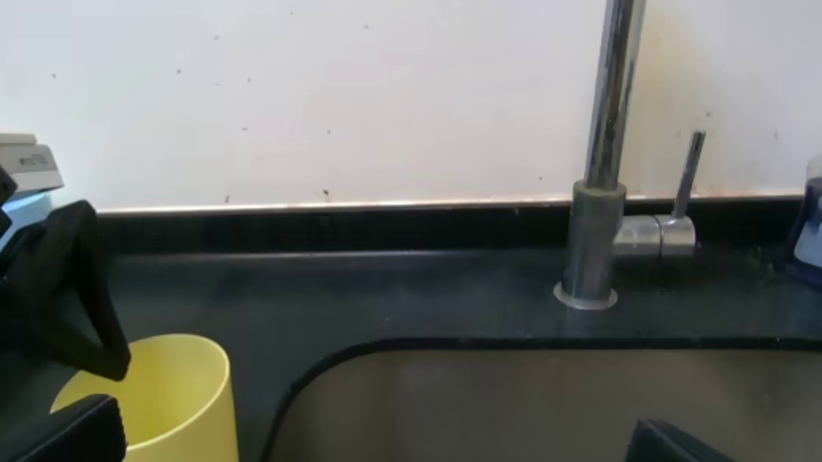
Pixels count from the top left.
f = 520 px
Query: Do you know how far the fingertips are from the tap located at (x=611, y=137)? I need it in cm.
Result: 34.0
